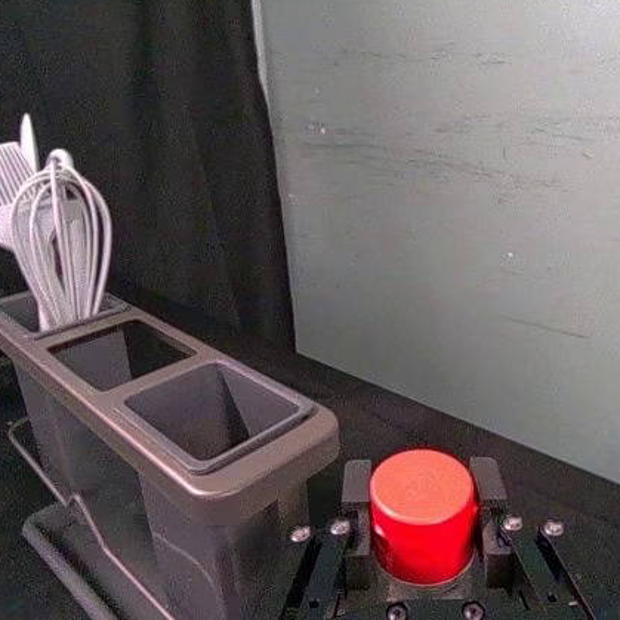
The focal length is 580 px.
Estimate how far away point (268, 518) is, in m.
0.204
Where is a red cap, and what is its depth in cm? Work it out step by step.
Position in the image: (422, 494)
Opposite edges: (372, 517), (475, 517)
Size in pixels = 475 - 372 = 103 px
Physical size ≈ 2.5 cm
Distance from the camera = focal length * physical size / size in pixels = 580 * 2.5 / 103 = 14.1 cm
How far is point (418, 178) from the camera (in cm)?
81.4
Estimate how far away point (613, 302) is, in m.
0.690
